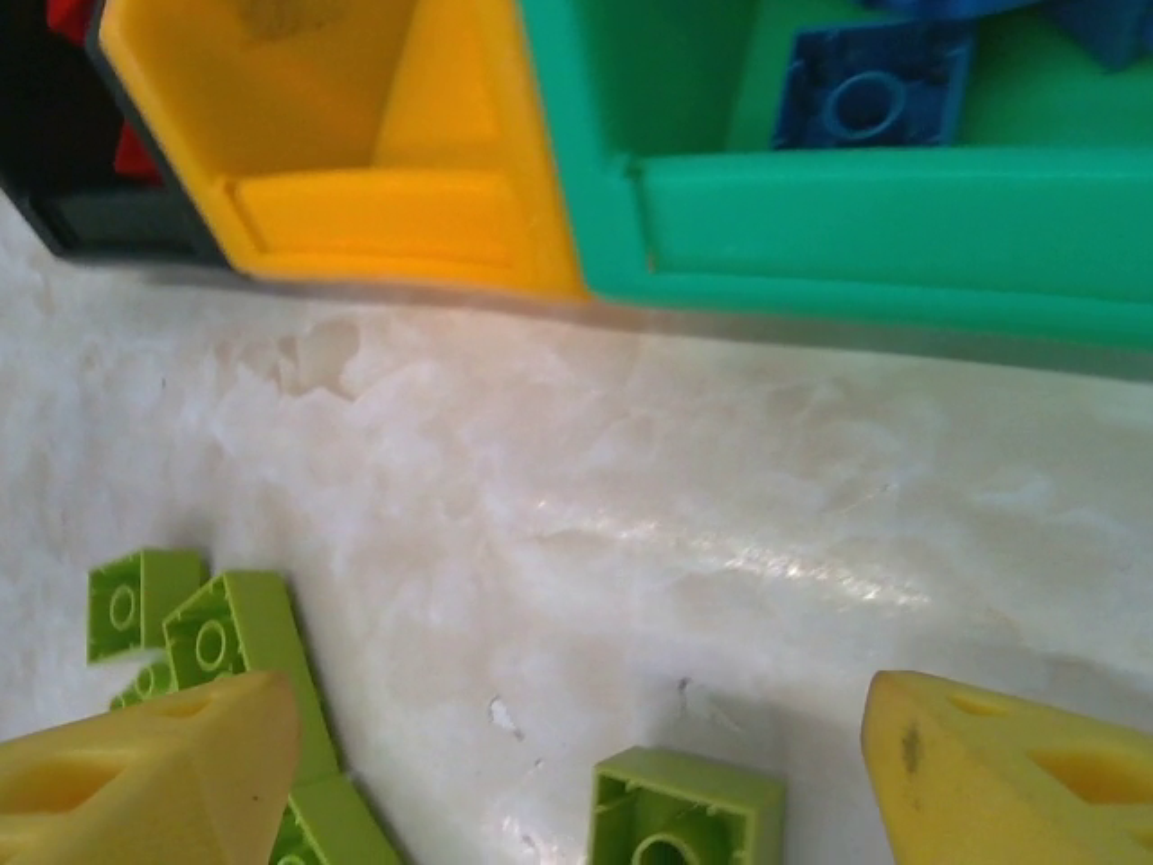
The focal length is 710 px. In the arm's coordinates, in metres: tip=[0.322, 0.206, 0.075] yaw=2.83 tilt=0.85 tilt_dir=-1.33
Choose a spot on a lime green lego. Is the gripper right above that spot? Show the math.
Lime green lego: at (667, 806)
Where the gripper would land: (740, 671)
Offset right in the image ≈ -0.012 m
Offset up in the image ≈ -0.026 m
Image right, in the arm's axes = (cos(yaw), sin(yaw)) = (cos(2.83), sin(2.83)) = (-0.952, 0.307)
Image up, in the arm's axes = (-sin(yaw), cos(yaw)) = (-0.307, -0.952)
Move = offset right · image right + offset up · image up = -0.012 · (-0.952, 0.307) + (-0.026) · (-0.307, -0.952) = (0.019, 0.021) m
Target = tip + move = (0.322, 0.206) + (0.019, 0.021) = (0.341, 0.227) m
Distance to move = √(0.019² + 0.021²) = 0.028 m
Lined up (within 0.02 m)? 0.028 ≥ 0.02, so no
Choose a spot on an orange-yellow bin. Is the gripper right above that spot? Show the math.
Orange-yellow bin: at (350, 139)
Where the gripper would land: (740, 671)
Offset right in the image ≈ -0.108 m
Offset up in the image ≈ 0.155 m
Image right, in the arm's axes = (cos(yaw), sin(yaw)) = (cos(2.83), sin(2.83)) = (-0.952, 0.307)
Image up, in the arm's axes = (-sin(yaw), cos(yaw)) = (-0.307, -0.952)
Move = offset right · image right + offset up · image up = -0.108 · (-0.952, 0.307) + 0.155 · (-0.307, -0.952) = (0.055, -0.181) m
Target = tip + move = (0.322, 0.206) + (0.055, -0.181) = (0.377, 0.025) m
Distance to move = √(0.055² + (-0.181)²) = 0.189 m
Lined up (within 0.02 m)? 0.189 ≥ 0.02, so no
